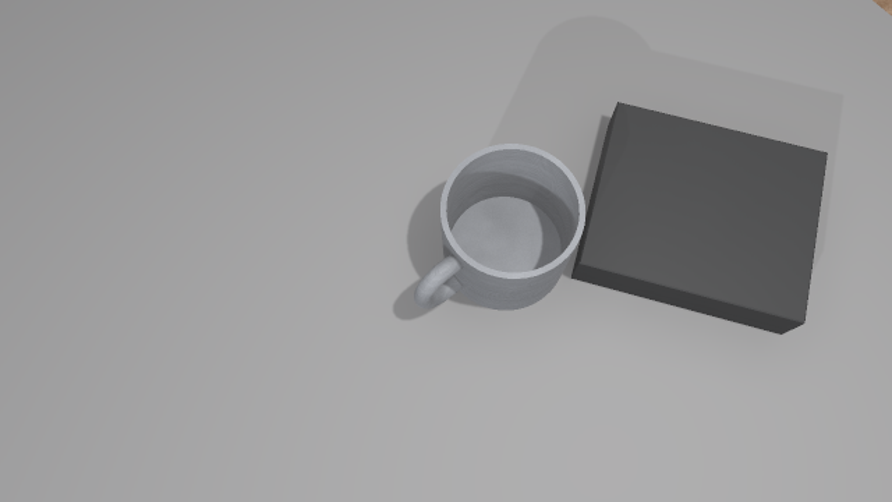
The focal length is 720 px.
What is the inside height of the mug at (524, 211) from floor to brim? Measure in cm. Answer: 6.4 cm
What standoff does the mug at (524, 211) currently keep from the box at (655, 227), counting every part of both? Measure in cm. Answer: 0.5 cm
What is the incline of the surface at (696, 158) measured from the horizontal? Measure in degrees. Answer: 0°
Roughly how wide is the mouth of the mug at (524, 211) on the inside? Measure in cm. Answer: 6.9 cm
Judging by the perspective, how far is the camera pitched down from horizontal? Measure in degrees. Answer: 71°
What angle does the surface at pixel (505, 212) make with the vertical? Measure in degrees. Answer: 90°
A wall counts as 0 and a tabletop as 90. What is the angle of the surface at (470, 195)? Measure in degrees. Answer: 1°
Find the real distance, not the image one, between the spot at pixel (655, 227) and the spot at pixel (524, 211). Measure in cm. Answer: 7.9 cm
